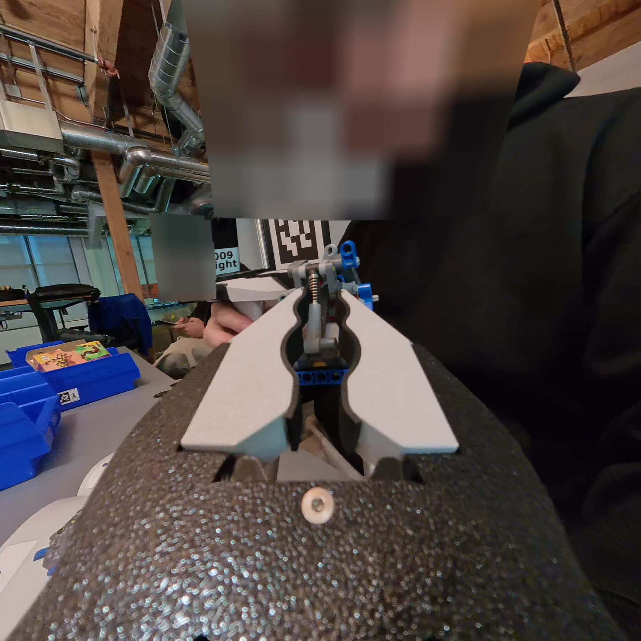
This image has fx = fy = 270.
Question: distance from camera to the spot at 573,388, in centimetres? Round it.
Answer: 23 centimetres.

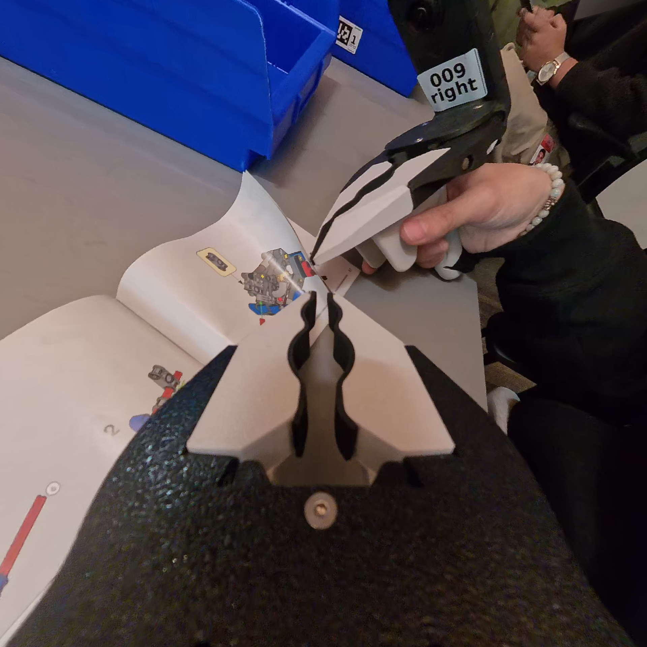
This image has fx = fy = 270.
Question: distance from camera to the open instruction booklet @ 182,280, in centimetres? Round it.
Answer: 16 centimetres.

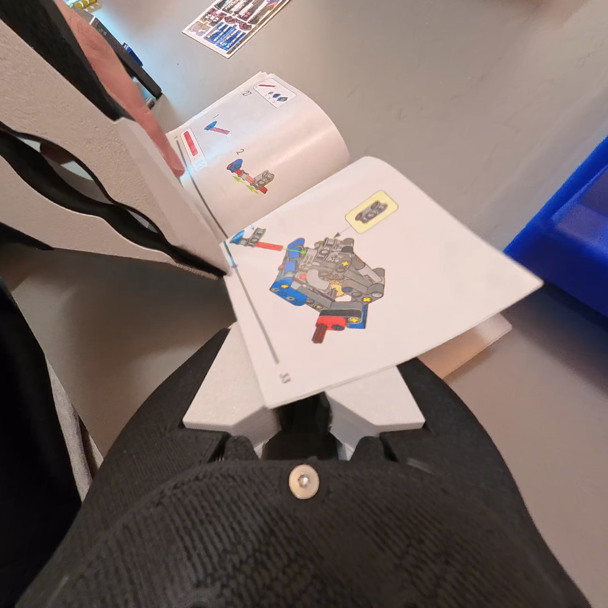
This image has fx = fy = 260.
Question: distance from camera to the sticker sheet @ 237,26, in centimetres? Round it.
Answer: 24 centimetres.

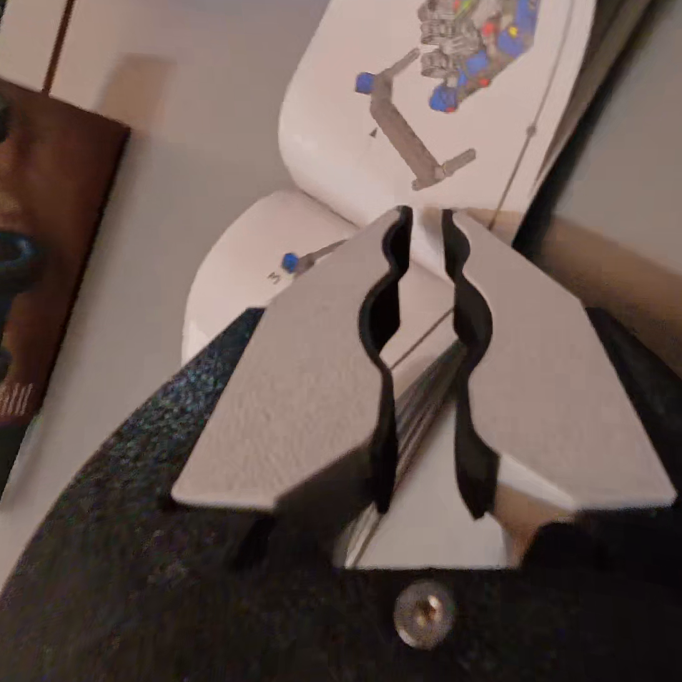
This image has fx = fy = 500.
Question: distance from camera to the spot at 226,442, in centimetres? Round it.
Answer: 8 centimetres.

